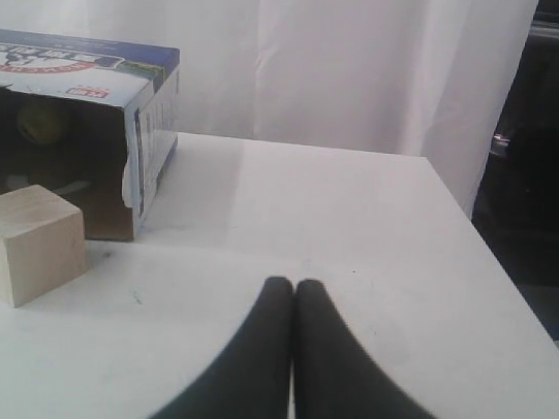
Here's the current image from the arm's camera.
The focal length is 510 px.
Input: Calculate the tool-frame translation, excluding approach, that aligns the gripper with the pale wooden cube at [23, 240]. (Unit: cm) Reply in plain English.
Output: To line the gripper up with the pale wooden cube at [23, 240] in its own frame, it should move 19.0 cm left and 9.6 cm down.
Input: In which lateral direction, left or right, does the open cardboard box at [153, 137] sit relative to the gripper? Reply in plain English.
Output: With respect to the fingers, the open cardboard box at [153, 137] is located on the left.
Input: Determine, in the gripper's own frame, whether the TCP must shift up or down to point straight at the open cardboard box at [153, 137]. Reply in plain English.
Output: In the gripper's own frame, pointing straight at the open cardboard box at [153, 137] requires the gripper to move down.
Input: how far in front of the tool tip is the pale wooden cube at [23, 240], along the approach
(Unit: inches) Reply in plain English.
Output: The axial distance from the jaws to the pale wooden cube at [23, 240] is 9.0 in.
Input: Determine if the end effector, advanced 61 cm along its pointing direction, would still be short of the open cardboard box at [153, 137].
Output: No.
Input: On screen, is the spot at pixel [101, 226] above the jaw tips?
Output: Yes.
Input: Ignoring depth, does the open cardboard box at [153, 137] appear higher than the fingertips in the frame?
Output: Yes.
